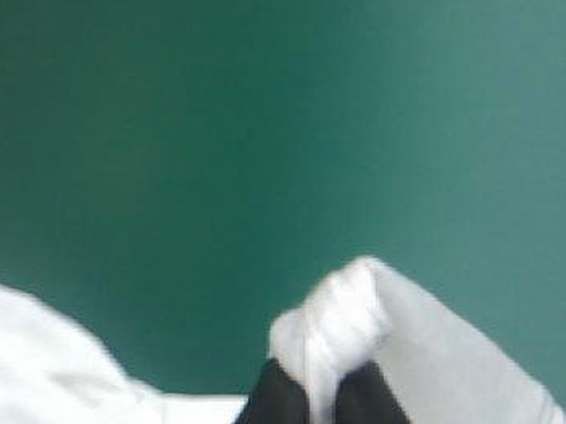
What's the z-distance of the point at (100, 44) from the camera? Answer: Its depth is about 49.2cm.
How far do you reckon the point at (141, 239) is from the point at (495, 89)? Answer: It's about 20.5cm.
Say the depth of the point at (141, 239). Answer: It's about 43.6cm away.
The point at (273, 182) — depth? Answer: Maybe 42.6cm.
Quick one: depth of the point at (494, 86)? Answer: Estimated at 40.8cm.
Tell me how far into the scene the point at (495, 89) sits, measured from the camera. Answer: It's 40.7cm away.
